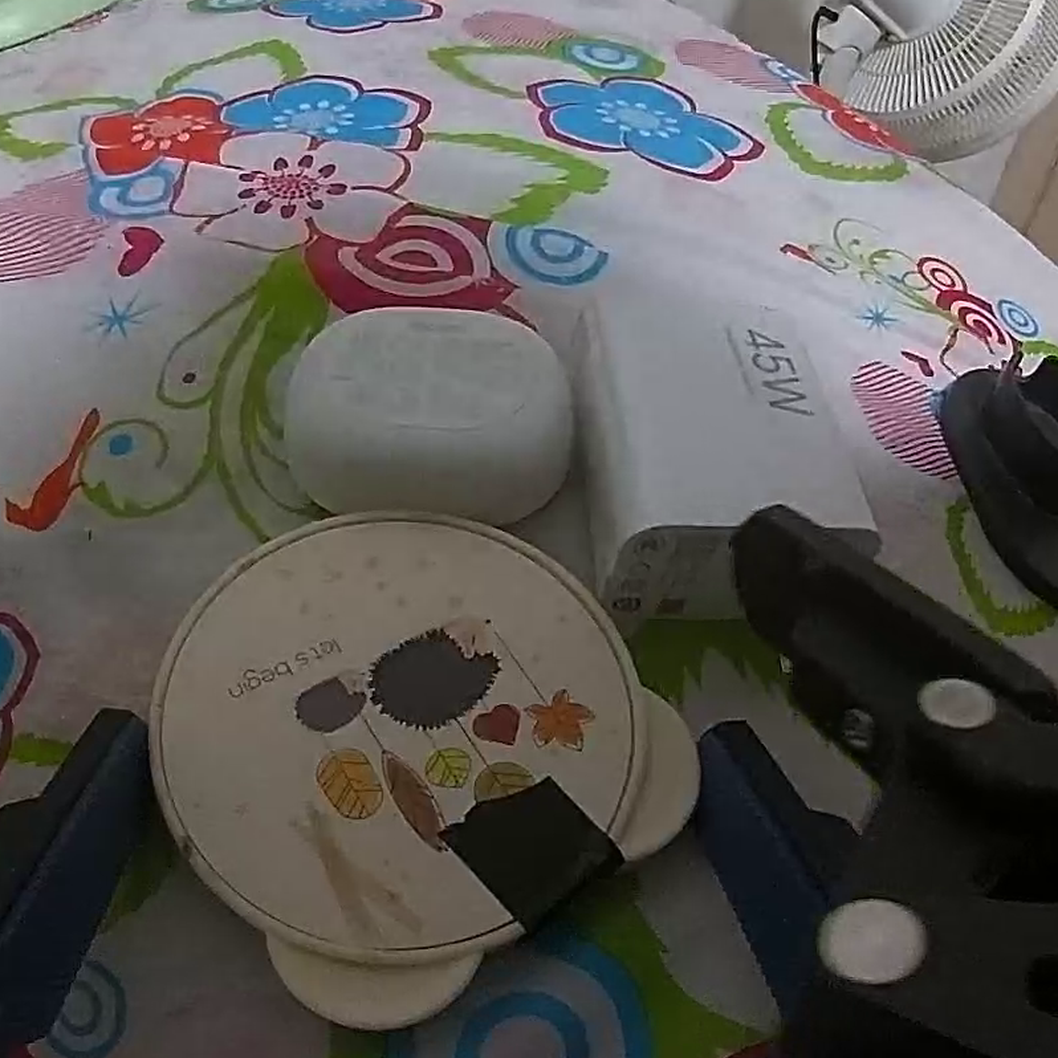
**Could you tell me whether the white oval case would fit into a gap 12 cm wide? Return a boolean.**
true

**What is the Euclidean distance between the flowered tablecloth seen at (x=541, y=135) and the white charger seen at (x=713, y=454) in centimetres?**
16.5 cm

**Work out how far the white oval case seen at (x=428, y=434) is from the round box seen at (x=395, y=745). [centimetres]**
5.2 cm

